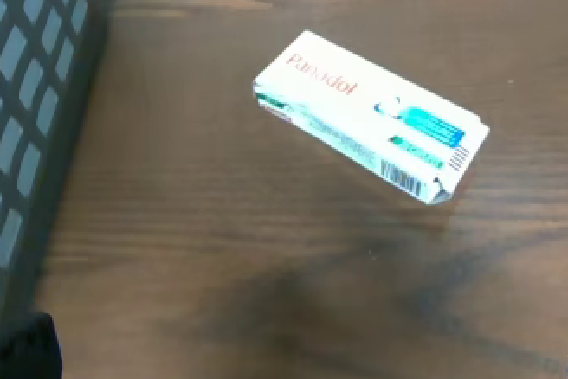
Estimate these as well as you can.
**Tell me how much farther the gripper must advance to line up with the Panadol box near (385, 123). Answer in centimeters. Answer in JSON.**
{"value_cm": 20.8}

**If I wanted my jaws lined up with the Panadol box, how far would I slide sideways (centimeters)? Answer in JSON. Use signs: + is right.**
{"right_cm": 3.7}

